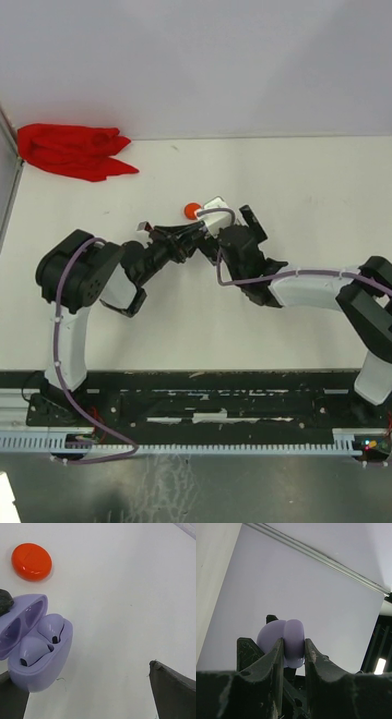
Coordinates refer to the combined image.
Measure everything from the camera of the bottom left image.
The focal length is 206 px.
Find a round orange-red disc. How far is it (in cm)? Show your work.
Location: (31, 561)
Edges: (12, 553), (50, 571)
Apparent size = sqrt((50 - 12)^2 + (571 - 553)^2) = 42 px
True size: about 4.8 cm
Distance = focal length * true size / apparent size = 206 * 4.8 / 42 = 23.5 cm
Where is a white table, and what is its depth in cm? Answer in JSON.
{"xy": [146, 593], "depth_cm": 33.3}
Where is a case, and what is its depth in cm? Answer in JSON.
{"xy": [39, 666], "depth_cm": 9.9}
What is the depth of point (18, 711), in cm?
12.1
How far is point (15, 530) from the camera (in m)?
0.273
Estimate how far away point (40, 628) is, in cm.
11.0
